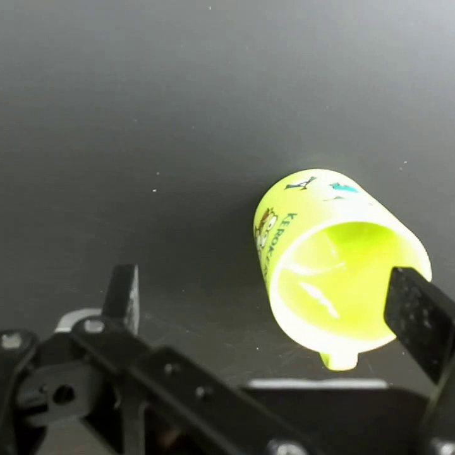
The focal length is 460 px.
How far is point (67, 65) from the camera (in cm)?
30.6
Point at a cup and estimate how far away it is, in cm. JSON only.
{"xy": [331, 239], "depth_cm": 32.7}
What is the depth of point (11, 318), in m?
0.39
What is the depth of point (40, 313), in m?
0.38
